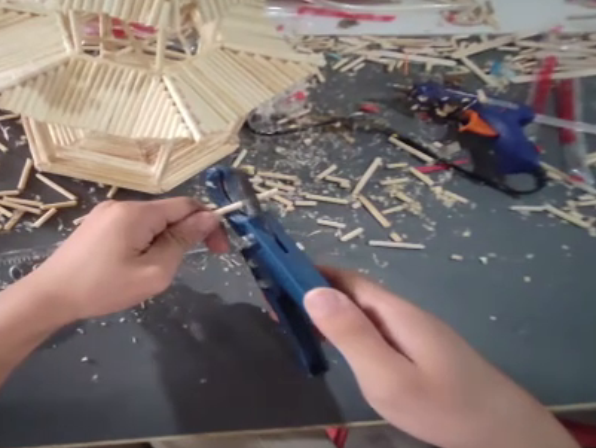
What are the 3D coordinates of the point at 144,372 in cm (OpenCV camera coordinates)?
(-9.8, 13.1, 28.8)

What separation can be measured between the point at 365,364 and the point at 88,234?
0.157 metres

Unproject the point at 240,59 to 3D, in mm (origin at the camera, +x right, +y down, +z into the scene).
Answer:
(-39, -135, 309)

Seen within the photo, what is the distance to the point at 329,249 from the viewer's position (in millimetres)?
395

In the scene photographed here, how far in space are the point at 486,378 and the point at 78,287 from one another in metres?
0.191

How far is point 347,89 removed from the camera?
50.2 centimetres

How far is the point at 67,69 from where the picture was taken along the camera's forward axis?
0.857 ft

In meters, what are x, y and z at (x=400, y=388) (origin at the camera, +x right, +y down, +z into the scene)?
(0.039, 0.093, 0.219)

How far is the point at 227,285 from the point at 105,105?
185mm

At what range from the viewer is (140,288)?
0.753 ft

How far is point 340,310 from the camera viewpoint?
0.239 meters

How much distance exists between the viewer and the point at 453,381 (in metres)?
0.226

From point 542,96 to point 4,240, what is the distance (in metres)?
0.526

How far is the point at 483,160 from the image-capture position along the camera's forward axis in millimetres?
501

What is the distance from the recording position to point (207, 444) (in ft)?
1.193

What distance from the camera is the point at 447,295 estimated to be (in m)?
0.409
